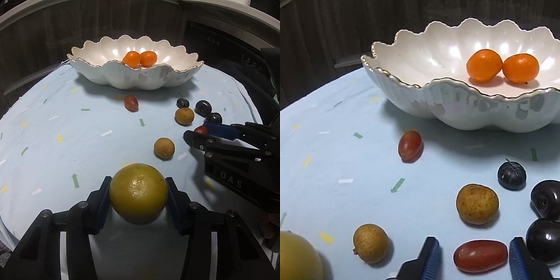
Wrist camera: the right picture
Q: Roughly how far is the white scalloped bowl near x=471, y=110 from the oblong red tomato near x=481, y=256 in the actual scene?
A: 0.094 meters.
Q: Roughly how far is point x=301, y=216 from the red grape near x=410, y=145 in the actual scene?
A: 0.110 meters.
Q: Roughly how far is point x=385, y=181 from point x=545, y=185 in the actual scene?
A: 0.117 meters.
